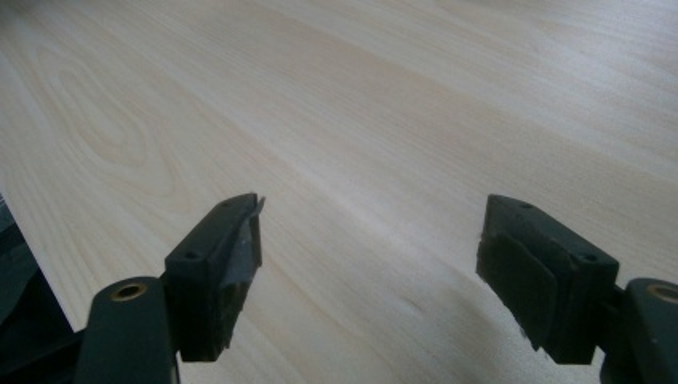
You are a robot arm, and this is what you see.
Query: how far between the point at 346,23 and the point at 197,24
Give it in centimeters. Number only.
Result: 10.5
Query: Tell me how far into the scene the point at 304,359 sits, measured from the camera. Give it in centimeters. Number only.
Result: 12.3
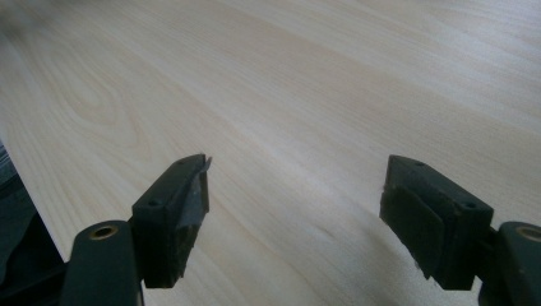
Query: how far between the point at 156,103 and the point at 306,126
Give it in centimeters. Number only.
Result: 10.3
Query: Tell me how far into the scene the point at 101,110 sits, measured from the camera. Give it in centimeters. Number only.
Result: 19.2
